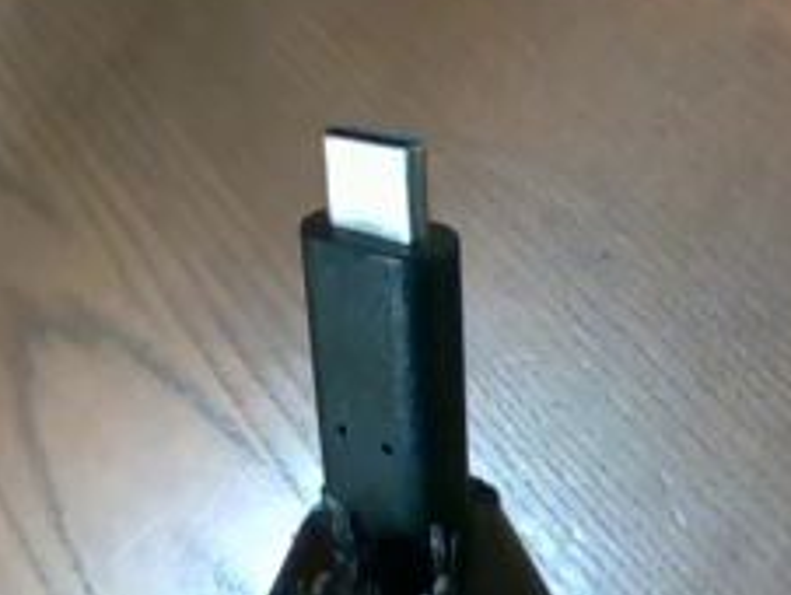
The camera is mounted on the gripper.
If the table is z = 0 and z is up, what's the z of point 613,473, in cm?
Its height is 0 cm.
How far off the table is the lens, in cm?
The camera is at 29 cm.
